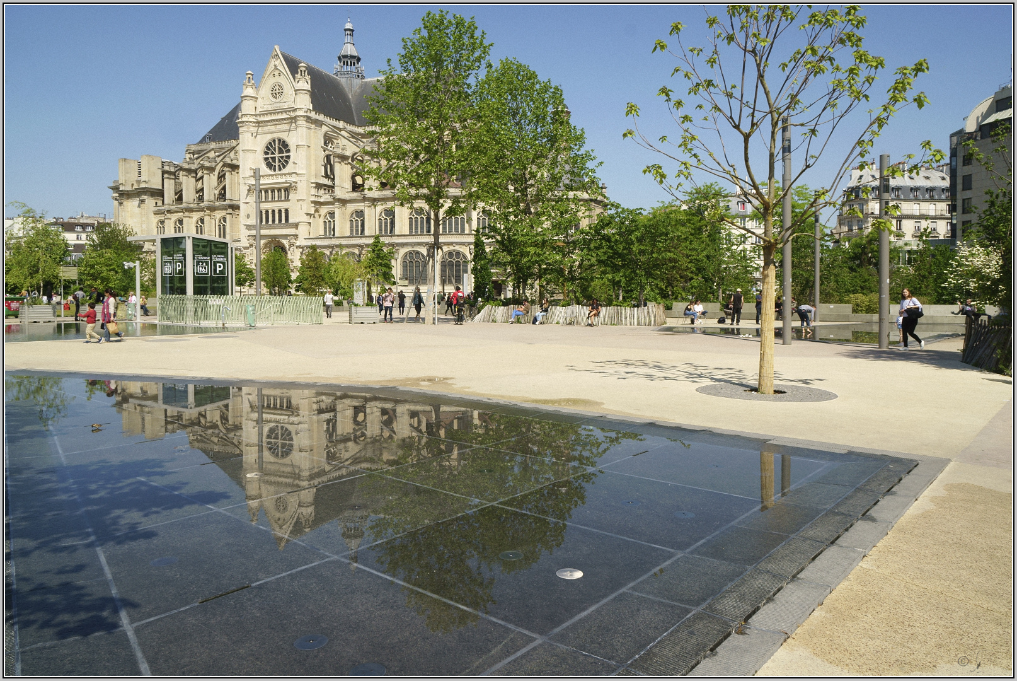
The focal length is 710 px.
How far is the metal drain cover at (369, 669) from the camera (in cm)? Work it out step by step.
Endpoints: (351, 669), (385, 669)
Real size ≈ 14.3 cm
Apparent size = 385 − 351 = 34 px
Depth = focal length × real size ÷ apparent size = 710 × 14.3 ÷ 34 = 298.6 cm
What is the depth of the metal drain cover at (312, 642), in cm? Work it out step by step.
Endpoints: (293, 644), (328, 639)
Real size ≈ 15.4 cm
Apparent size = √((328 − 293)² + (644 − 639)²) = 35 px
Depth = focal length × real size ÷ apparent size = 710 × 15.4 ÷ 35 = 312.4 cm
